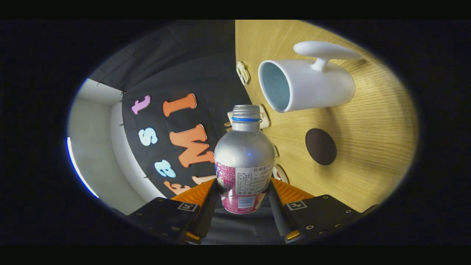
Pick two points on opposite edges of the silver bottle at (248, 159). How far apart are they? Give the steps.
Actual size ≈ 5.6 cm
Endpoints: (214, 159), (274, 159)
Size in the image = 274 − 214 = 60 px
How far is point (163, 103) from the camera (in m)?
0.718
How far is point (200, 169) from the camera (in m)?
0.869
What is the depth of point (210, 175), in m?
0.887
